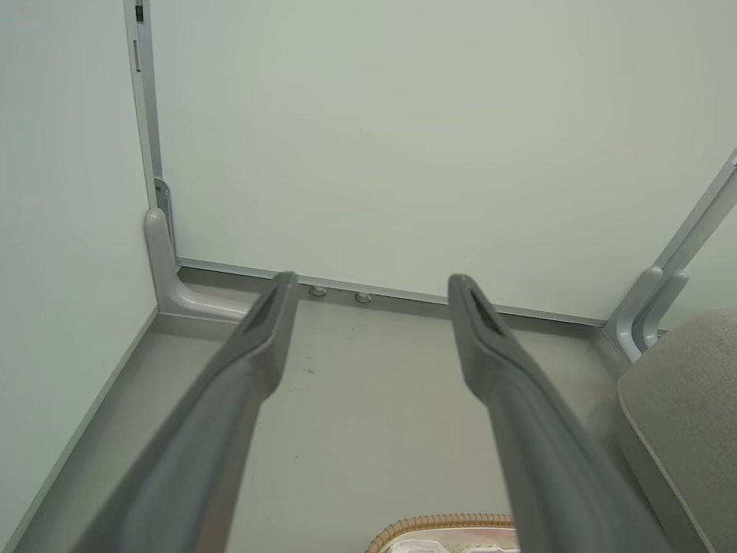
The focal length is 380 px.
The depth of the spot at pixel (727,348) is 47.3cm.
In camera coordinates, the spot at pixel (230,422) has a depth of 6.8cm.
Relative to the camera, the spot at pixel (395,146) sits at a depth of 60.0cm.
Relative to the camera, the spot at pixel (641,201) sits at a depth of 67.5cm.
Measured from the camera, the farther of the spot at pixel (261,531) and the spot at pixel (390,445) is the spot at pixel (390,445).
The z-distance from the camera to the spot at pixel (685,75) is 54.9cm.
